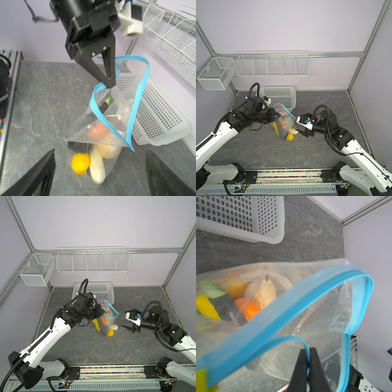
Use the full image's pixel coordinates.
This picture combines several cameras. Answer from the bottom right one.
### What's nearer the camera in this picture, the surface at 203,314 or the surface at 335,255?
The surface at 203,314

### What's the depth to the surface at 198,274? Round it.
Approx. 27cm

### Depth to the surface at 291,378, please. Round it.
Approx. 6cm

### For my depth test, please say which of the surface at 221,249 and the surface at 390,227 is the farther object.
The surface at 390,227

### Compute the depth of the surface at 386,276 in camera coordinates. Round it.
Approx. 54cm

